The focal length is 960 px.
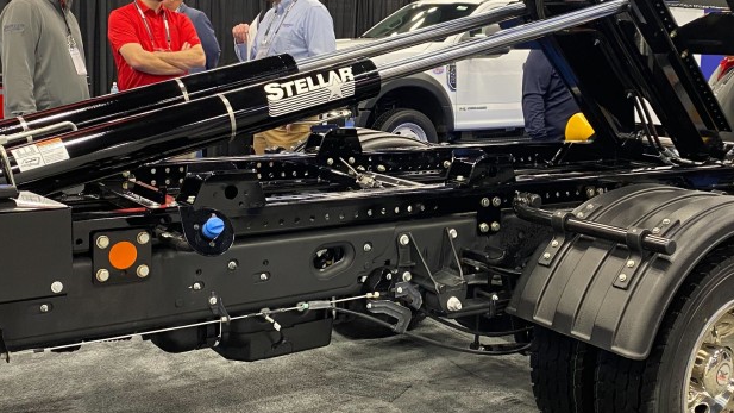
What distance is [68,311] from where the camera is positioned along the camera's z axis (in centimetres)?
261

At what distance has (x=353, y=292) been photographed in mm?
3163

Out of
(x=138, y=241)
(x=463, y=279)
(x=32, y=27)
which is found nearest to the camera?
(x=138, y=241)

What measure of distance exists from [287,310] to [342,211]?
0.35 m

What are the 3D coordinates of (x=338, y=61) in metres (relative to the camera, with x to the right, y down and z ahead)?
(-0.09, -0.48, 3.16)

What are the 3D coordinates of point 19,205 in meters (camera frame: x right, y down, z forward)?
(-0.85, 0.00, 2.41)

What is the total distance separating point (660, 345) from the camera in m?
3.08

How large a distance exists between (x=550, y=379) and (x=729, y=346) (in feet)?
2.17

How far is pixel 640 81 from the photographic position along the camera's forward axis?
13.1 feet

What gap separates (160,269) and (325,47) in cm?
401

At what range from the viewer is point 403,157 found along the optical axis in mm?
4289

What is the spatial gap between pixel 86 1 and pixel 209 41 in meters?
7.11

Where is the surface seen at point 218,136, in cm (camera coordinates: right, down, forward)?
(-44, -21, 286)

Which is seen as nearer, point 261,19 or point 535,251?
point 535,251

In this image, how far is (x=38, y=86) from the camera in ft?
17.5

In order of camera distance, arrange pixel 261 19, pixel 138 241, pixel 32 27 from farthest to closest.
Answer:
pixel 261 19 → pixel 32 27 → pixel 138 241

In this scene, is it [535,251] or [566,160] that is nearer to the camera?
[535,251]

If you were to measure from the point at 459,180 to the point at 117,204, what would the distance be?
1202 mm

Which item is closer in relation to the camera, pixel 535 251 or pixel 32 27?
pixel 535 251

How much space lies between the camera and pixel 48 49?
529cm

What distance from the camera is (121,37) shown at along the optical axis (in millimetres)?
5769

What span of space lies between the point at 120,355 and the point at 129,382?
391 mm

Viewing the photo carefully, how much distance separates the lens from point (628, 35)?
12.5 ft
